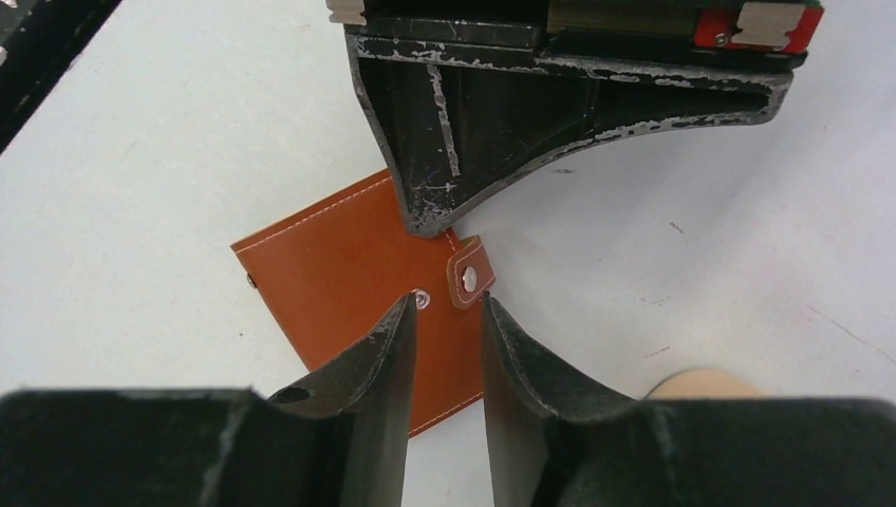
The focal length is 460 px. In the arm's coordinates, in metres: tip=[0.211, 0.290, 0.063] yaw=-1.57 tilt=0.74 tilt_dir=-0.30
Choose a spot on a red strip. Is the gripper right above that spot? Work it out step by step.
Red strip: pixel (801, 32)
Spot straight below the gripper: (427, 282)
Gap right in the picture ≈ 0.045 m
Gap up in the picture ≈ 0.069 m
Picture right, in the arm's axes = (cos(yaw), sin(yaw)) = (cos(-1.57), sin(-1.57)) = (0.001, -1.000)
Picture up, in the arm's axes = (-sin(yaw), cos(yaw)) = (1.000, 0.001)
Move = gap right · picture right + gap up · picture up = 0.045 · (0.001, -1.000) + 0.069 · (1.000, 0.001) = (0.069, -0.045) m
Target = tip + move = (0.211, 0.290) + (0.069, -0.045) = (0.280, 0.245) m
Length of the move = √(0.069² + (-0.045)²) = 0.082 m
Lined up (within 0.02 m)? 0.082 ≥ 0.02, so no
